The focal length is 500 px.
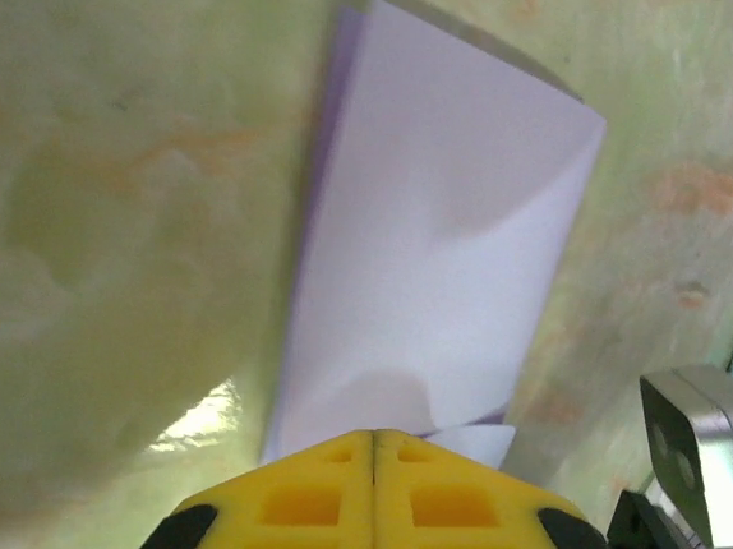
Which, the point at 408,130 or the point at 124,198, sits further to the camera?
the point at 408,130

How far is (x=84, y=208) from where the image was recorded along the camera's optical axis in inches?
2.97

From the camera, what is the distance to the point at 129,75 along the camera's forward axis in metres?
0.074

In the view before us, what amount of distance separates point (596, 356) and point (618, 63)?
0.409 feet

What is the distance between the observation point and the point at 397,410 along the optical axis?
5.48 inches

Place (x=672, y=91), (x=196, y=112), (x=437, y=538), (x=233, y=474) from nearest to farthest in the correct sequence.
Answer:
1. (x=437, y=538)
2. (x=196, y=112)
3. (x=233, y=474)
4. (x=672, y=91)

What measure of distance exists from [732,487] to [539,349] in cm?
6.8

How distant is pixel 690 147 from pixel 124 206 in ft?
0.826

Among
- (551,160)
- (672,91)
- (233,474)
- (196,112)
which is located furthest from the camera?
(672,91)

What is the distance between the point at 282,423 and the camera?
0.113 m

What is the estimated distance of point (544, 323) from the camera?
18.4 cm

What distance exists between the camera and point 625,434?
287 millimetres

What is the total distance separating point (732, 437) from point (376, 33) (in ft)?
0.453

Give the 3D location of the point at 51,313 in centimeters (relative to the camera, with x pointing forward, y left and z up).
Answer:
(7.6, 4.8, -0.6)

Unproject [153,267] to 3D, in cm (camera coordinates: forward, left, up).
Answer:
(8.5, 3.6, 0.1)

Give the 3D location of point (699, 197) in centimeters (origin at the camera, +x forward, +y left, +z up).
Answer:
(26.2, -17.6, 4.1)

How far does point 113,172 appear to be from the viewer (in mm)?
77

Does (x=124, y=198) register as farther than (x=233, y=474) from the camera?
No

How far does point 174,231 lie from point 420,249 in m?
0.063

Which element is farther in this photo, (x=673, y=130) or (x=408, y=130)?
(x=673, y=130)

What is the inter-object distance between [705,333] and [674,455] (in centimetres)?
23.5

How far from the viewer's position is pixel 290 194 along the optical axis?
98 millimetres

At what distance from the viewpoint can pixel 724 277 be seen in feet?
1.120
